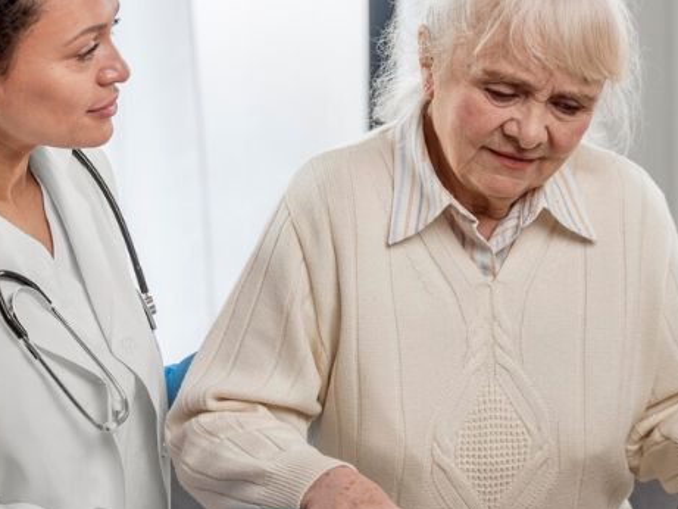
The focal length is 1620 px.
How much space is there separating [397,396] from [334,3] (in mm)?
2545

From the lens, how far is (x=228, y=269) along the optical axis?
13.4 ft

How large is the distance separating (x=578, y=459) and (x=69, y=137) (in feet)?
1.99

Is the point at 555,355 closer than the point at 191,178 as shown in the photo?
Yes

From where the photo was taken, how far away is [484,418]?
1603 mm

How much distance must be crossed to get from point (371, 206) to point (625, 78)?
0.29 meters

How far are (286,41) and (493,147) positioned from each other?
2498 millimetres

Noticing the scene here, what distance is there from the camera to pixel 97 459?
1.63m

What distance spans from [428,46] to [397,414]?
14.8 inches

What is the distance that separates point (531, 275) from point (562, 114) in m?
0.17

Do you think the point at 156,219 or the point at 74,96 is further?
the point at 156,219

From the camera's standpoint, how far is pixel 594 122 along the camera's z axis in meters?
1.83

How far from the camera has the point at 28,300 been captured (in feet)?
5.31

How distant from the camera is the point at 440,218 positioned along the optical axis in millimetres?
1636

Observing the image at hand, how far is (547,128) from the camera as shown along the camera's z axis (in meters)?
1.57

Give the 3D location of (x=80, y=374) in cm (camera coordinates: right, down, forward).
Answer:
(-26, 12, 163)

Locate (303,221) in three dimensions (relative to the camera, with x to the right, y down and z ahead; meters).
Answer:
(-0.04, -0.03, 1.61)

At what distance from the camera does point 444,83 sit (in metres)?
1.62

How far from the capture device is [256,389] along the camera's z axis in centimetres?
157

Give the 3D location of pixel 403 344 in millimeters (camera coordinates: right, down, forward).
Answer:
(64, 89, 1599)

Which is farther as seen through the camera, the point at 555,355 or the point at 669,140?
the point at 669,140
